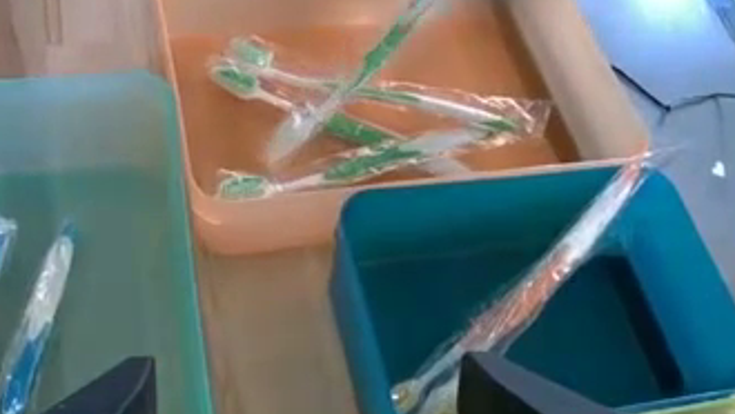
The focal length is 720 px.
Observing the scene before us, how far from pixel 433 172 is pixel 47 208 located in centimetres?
22.7

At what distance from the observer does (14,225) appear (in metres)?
0.360

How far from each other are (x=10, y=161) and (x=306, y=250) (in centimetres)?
17.3

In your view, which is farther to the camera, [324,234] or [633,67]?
[633,67]

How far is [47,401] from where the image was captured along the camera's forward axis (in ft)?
1.060

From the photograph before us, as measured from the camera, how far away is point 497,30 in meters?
0.534

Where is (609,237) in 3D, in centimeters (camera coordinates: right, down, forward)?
(13.2, 1.8, 42.8)

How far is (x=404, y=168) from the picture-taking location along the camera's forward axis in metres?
0.448

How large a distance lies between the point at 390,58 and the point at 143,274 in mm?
227

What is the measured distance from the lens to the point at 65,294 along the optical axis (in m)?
0.355

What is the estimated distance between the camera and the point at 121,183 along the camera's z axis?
39.7cm

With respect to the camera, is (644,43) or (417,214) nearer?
(417,214)

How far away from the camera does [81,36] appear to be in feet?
1.473

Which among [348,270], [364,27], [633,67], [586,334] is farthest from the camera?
[633,67]

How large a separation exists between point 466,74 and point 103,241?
268mm

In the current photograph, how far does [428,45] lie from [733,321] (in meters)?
0.255

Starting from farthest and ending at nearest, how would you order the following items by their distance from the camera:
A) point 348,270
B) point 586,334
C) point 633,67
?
point 633,67 → point 586,334 → point 348,270

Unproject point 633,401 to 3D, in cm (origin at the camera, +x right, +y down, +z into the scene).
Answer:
(13.9, 10.4, 40.2)

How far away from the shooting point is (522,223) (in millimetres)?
420

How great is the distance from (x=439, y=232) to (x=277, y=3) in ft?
0.616

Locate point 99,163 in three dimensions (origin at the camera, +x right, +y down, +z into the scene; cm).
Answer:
(-15.3, -2.5, 39.6)

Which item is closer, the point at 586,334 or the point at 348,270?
the point at 348,270

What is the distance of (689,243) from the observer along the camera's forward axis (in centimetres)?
39.9
